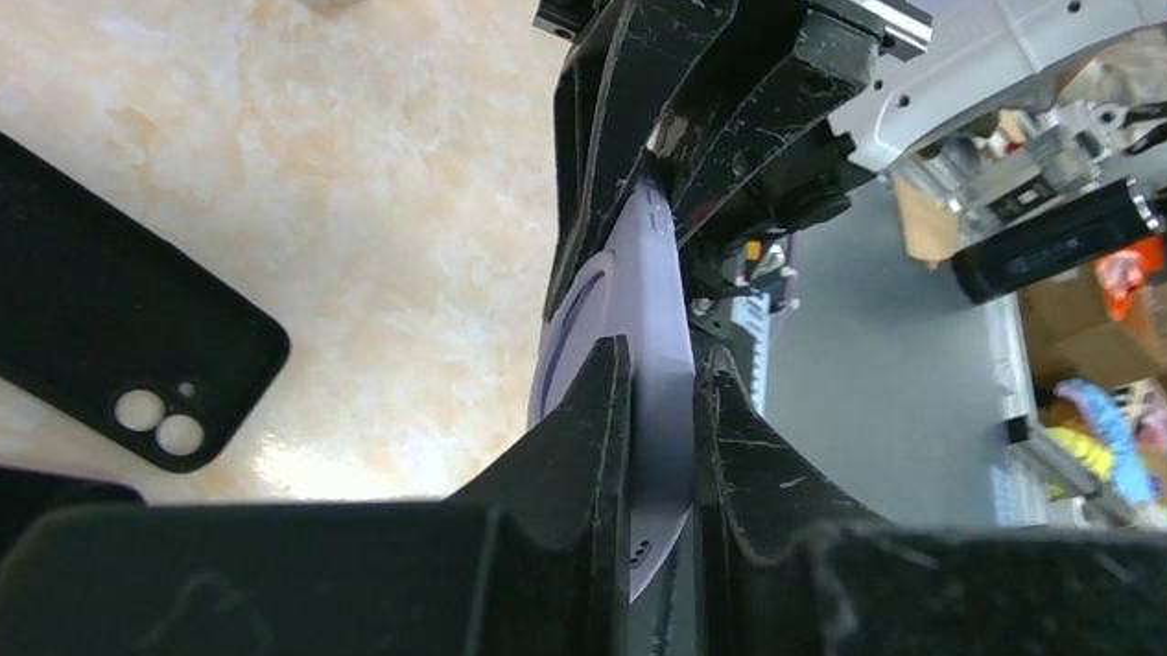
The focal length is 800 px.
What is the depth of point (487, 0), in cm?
55.9
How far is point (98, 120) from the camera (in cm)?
34.5
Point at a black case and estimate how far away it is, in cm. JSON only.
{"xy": [13, 266], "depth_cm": 29.8}
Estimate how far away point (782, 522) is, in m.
0.072
